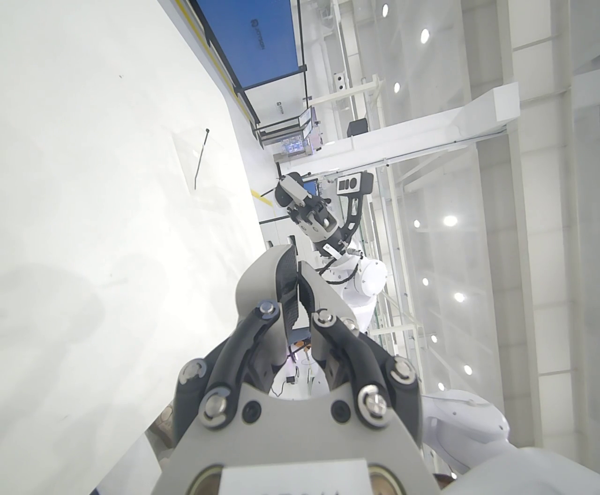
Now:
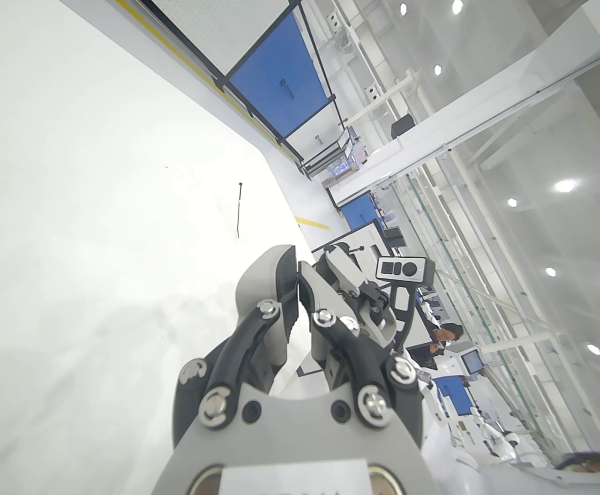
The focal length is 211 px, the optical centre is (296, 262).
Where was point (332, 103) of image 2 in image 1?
[301, 74]
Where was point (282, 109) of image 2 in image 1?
[249, 56]
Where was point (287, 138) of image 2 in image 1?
[246, 91]
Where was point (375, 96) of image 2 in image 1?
[341, 86]
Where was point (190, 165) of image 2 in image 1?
[149, 87]
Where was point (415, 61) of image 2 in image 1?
[382, 69]
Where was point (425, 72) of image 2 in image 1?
[387, 85]
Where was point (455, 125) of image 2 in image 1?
[397, 144]
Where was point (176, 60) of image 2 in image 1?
out of view
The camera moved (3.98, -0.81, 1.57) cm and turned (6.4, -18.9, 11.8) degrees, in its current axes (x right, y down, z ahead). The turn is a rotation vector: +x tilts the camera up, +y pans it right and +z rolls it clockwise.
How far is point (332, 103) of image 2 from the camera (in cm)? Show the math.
Same point in image 1: (301, 74)
Lens distortion: small
With the camera's turn undone = (301, 74) rotated by (-6.4, 18.9, -11.8) degrees = (334, 103)
Parallax in x = 334 - 332 = 2 px, too small to triangulate
Depth by eye ≈ 282.2 cm
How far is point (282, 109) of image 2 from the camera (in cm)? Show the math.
Same point in image 1: (249, 56)
Lens distortion: small
With the camera's turn undone = (249, 56) rotated by (-6.4, 18.9, -11.8) degrees = (286, 110)
Parallax in x = 286 - 282 = 4 px, too small to triangulate
Depth by eye ≈ 248.4 cm
